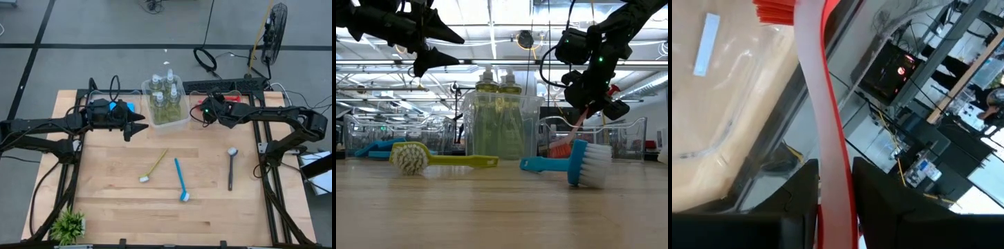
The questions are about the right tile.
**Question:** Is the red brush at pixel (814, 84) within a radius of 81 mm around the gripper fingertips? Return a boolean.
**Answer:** true

